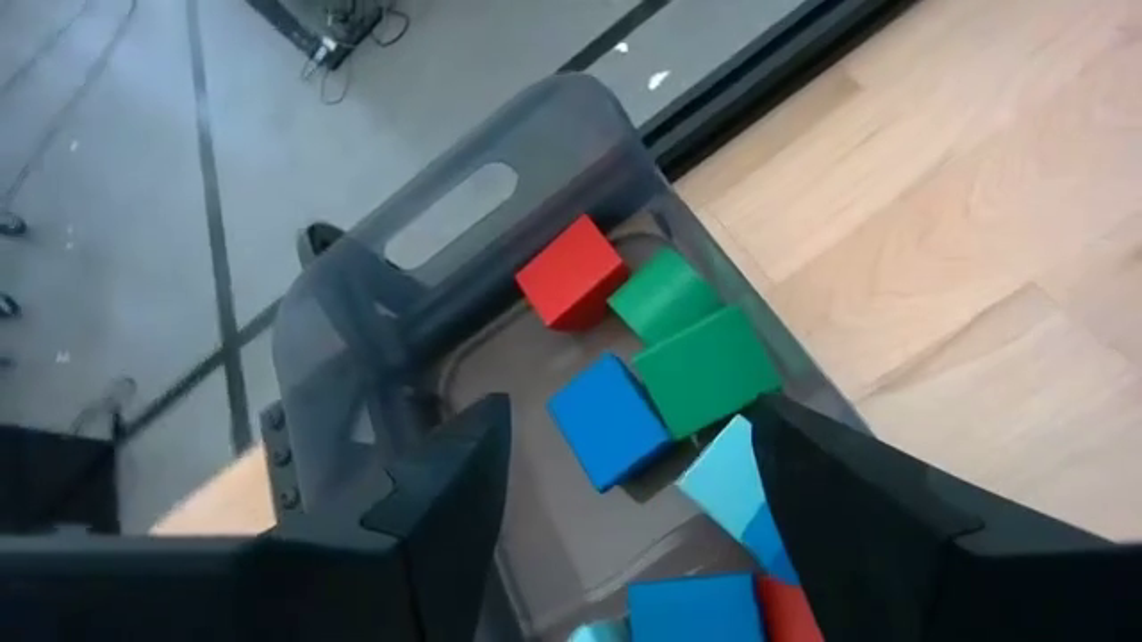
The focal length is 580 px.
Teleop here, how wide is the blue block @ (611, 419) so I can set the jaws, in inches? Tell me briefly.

Maybe 1.2 inches.

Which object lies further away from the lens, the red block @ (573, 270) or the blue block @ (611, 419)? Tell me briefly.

The red block sits farther back.

